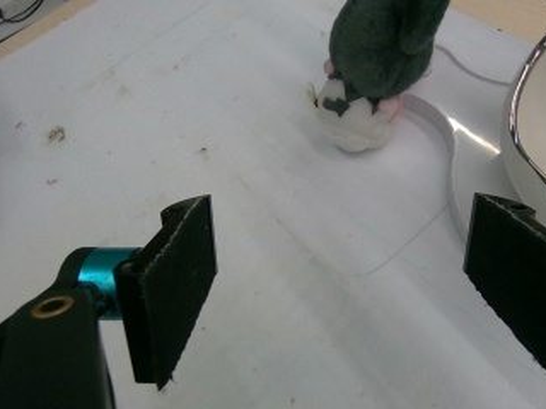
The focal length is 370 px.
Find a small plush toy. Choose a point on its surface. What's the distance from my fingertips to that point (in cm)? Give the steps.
Where the fingertips would meet: at (330, 225), depth: about 11.2 cm
Small plush toy: at (383, 29), depth: about 18.8 cm
Ahead = object depth - fingertip depth = 18.8 - 11.2 = 7.6 cm
Right of the fingertips: about 3.3 cm
Down from the fingertips: about -9.5 cm
Total distance = sqrt(ahead^2 + right^2 + down^2) = sqrt(7.6^2 + 3.3^2 + (-9.5)^2) = 12.6 cm
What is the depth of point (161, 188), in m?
0.285
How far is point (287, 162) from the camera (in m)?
0.274
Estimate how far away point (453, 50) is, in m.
0.292
